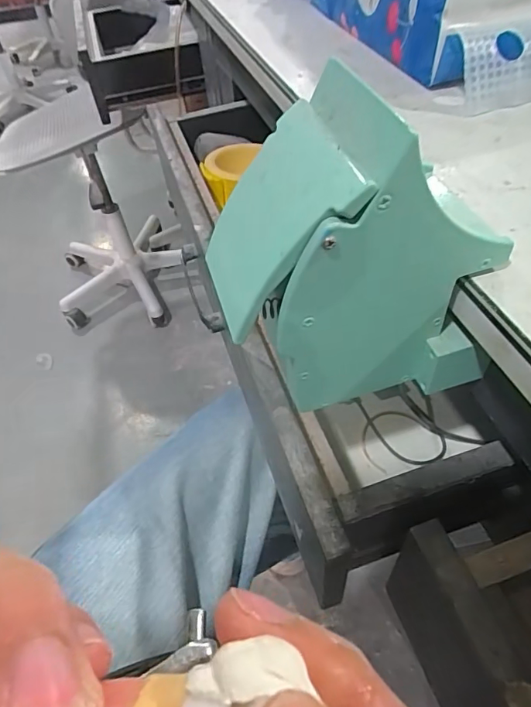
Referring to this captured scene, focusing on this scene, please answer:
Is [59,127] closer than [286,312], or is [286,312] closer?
[286,312]

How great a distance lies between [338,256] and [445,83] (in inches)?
9.81

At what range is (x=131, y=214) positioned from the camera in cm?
197.4

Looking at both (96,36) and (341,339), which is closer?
(341,339)

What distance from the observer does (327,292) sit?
0.195m

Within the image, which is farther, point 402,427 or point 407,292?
point 402,427

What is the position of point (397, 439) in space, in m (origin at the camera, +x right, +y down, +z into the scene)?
(0.105, 0.069, 0.376)

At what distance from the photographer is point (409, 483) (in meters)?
0.276

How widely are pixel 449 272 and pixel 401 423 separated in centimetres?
20.1

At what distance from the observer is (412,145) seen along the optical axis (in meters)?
0.157

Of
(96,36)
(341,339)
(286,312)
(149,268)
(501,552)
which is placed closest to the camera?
(286,312)

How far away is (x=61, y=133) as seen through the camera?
43.10 inches

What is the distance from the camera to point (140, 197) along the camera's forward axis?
192.3 cm

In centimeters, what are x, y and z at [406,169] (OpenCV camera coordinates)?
(4.8, -6.3, 16.2)

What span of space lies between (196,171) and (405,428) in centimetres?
37.0

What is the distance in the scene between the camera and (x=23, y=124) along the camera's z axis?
1178 millimetres

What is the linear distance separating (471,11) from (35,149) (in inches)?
40.88

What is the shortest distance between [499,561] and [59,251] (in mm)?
1643

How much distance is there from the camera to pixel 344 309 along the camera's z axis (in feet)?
0.678

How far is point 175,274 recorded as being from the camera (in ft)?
4.921

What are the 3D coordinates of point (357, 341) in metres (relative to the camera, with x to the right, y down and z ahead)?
(0.044, -0.006, 0.225)

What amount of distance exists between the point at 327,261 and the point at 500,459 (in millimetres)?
183

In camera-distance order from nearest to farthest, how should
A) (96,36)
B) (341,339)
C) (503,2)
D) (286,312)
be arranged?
(286,312), (341,339), (503,2), (96,36)
